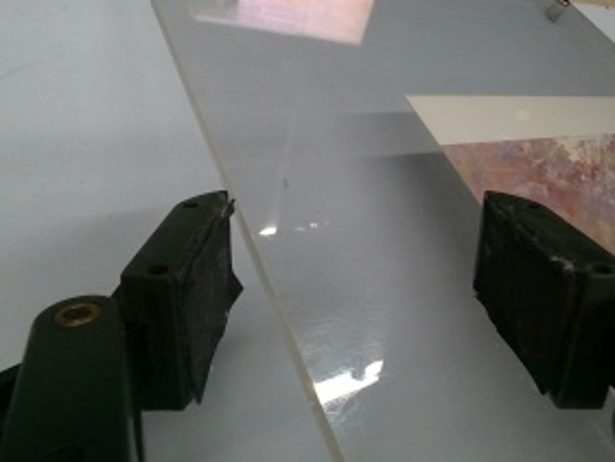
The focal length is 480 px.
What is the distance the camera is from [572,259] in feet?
0.245

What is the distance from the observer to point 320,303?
0.436 ft

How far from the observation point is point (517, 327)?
0.088 m

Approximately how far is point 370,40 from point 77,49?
113 mm

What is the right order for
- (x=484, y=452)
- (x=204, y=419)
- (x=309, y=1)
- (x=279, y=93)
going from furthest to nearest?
(x=309, y=1)
(x=279, y=93)
(x=484, y=452)
(x=204, y=419)

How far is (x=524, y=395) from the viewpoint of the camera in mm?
146

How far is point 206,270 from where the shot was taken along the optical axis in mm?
82

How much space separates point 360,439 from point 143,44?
0.432 ft

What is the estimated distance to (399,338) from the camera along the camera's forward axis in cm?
13.8

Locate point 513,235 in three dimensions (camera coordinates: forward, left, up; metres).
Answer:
(0.087, -0.038, -0.001)

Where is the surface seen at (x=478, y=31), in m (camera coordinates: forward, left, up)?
(0.236, -0.087, 0.101)

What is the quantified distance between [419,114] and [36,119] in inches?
5.07

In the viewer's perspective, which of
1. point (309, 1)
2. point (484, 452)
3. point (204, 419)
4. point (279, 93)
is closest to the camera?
point (204, 419)

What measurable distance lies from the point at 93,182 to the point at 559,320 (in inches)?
4.34

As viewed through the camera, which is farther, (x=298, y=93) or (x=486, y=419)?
(x=298, y=93)

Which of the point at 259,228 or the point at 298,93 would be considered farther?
the point at 298,93

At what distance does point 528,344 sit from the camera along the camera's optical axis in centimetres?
8.4

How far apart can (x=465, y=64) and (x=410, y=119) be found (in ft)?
0.189

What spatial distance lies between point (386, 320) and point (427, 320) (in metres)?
0.015

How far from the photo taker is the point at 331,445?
0.117 meters

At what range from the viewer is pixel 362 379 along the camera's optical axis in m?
0.128

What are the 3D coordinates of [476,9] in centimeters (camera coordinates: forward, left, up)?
(24.5, -8.9, 11.6)

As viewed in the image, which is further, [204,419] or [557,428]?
[557,428]
